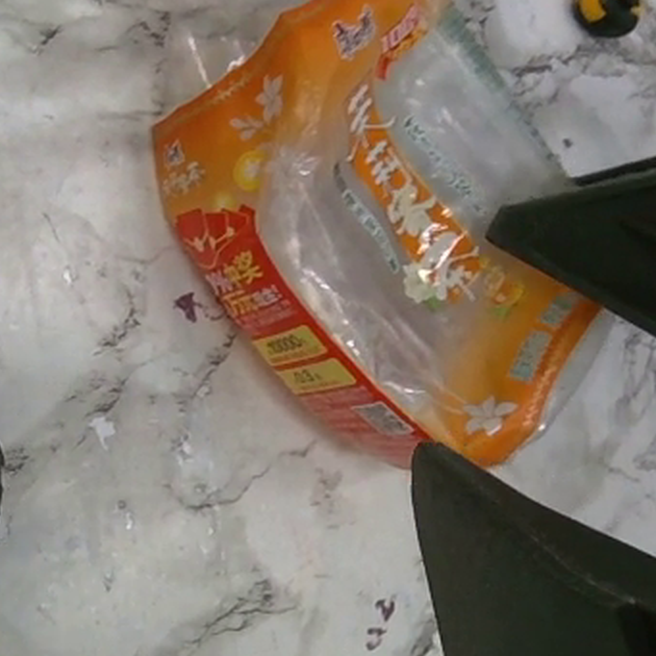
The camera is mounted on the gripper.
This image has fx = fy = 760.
### If the gripper were to line up with the crinkled orange label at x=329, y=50, would it shift left or right? Tell me briefly.
It's right for the crinkled orange label.

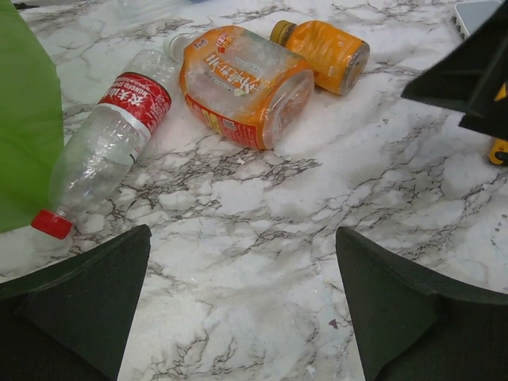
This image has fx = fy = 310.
### If the gripper were to line up with the gold cap, would it shift left or right? Tell me briefly.
It's right for the gold cap.

